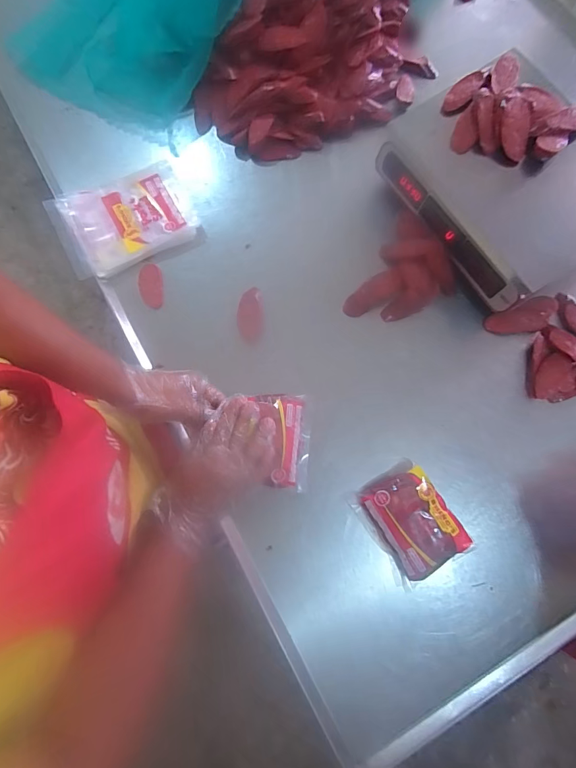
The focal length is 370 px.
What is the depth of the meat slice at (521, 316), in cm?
61.6
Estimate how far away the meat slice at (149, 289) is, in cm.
66.1
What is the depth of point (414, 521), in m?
0.515
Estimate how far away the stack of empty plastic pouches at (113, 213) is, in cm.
66.6
